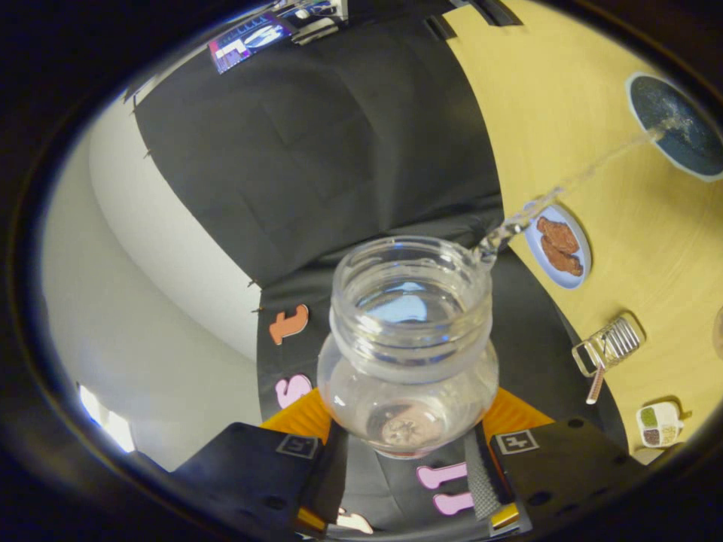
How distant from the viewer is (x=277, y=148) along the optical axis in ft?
3.24

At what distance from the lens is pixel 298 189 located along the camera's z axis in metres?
1.14

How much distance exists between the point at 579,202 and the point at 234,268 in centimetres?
195.1

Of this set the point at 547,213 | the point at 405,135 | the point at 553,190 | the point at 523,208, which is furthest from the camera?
the point at 405,135

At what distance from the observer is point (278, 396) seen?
1022 millimetres

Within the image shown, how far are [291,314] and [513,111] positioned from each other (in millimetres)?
1385

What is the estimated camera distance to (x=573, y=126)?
0.624 ft

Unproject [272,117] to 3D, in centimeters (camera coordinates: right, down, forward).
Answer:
(-45.8, -80.1, 86.6)

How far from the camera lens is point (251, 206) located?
4.071 ft

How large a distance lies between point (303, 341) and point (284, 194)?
0.83 meters

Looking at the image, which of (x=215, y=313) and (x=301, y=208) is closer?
(x=301, y=208)

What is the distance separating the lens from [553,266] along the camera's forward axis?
43.1cm

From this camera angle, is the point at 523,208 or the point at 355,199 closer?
the point at 523,208

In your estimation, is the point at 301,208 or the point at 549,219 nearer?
the point at 549,219

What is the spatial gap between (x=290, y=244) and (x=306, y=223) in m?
0.20

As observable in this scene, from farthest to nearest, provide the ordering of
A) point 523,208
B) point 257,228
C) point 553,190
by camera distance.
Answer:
point 257,228, point 523,208, point 553,190

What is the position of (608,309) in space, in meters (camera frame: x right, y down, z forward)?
(0.458, 0.081, 0.286)

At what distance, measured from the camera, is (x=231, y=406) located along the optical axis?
7.453ft

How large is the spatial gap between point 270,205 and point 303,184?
0.24 meters

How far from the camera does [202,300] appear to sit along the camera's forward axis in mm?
2181

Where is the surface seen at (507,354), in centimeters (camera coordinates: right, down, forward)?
(40.7, 27.9, 57.9)

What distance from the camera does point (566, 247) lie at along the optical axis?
1.138 feet

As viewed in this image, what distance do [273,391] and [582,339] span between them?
1302 mm
